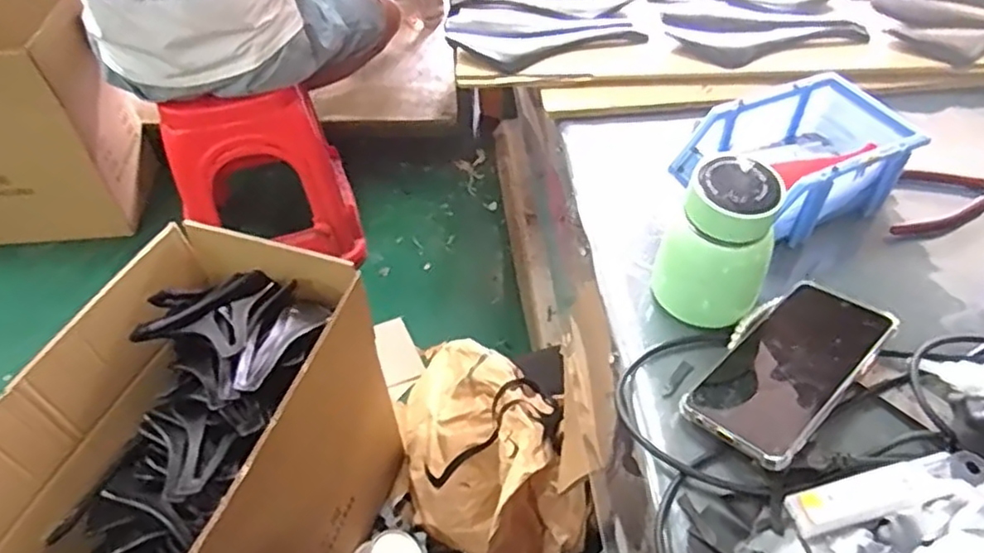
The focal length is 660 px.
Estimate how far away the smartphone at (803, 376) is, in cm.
46.7
